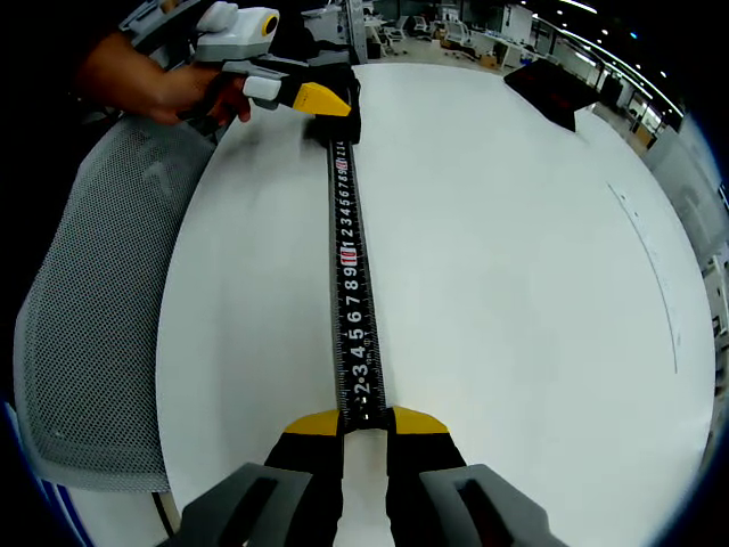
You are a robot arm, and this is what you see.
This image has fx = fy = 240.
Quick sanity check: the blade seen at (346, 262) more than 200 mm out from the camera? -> no
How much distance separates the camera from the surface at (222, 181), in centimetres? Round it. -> about 22 cm
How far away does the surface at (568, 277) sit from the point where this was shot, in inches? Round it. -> about 6 in
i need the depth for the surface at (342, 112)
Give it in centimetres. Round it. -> about 17 cm
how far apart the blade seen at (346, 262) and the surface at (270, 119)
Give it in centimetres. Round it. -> about 30 cm
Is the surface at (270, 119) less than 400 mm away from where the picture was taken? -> yes
